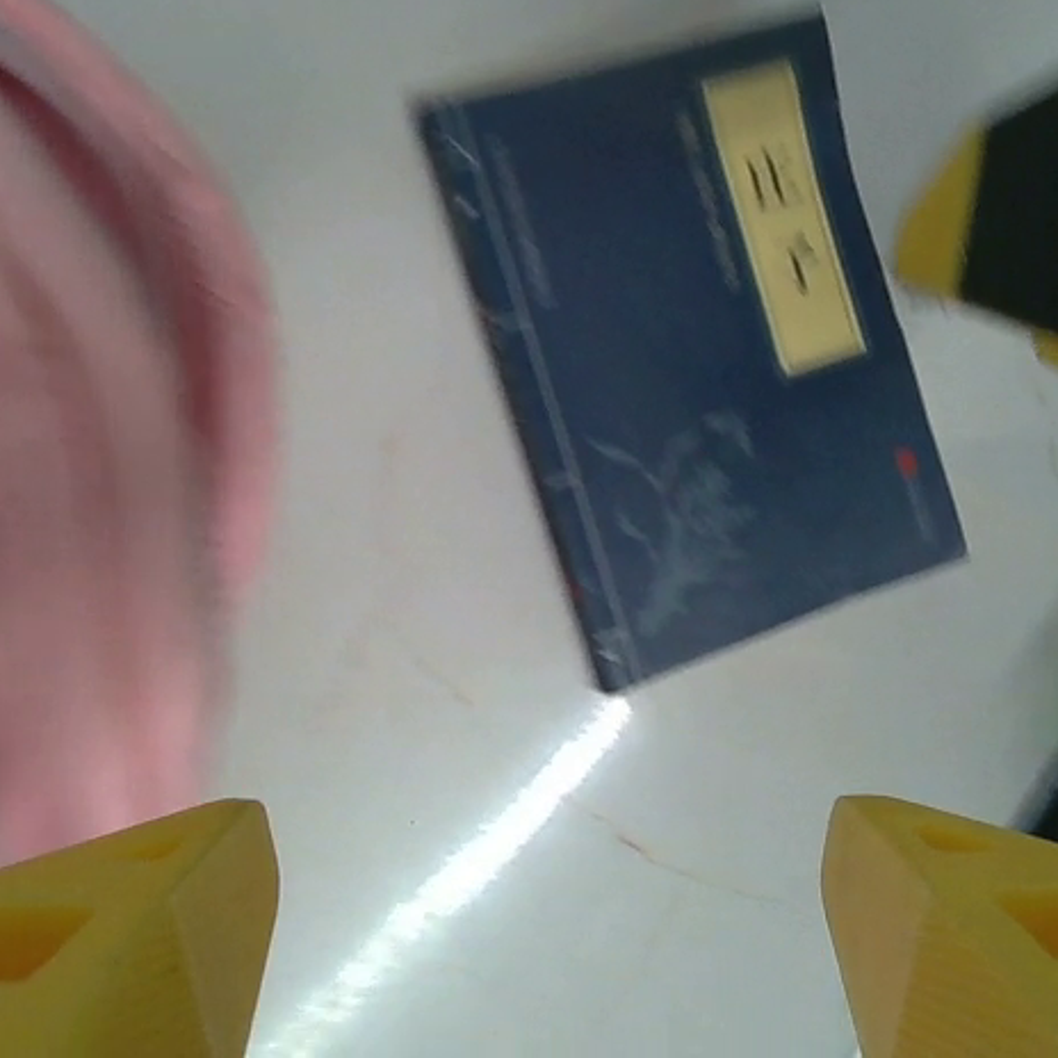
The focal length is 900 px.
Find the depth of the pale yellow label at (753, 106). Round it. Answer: 28 cm
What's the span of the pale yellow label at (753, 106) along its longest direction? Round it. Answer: 10 cm
